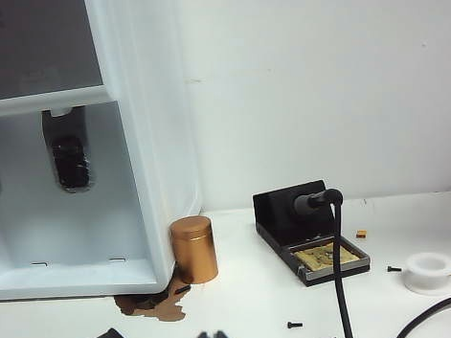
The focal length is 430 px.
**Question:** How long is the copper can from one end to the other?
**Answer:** 7.3 centimeters

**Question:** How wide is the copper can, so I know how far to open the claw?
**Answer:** 4.3 centimeters

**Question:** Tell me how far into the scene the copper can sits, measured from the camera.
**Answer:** 44.9 centimeters

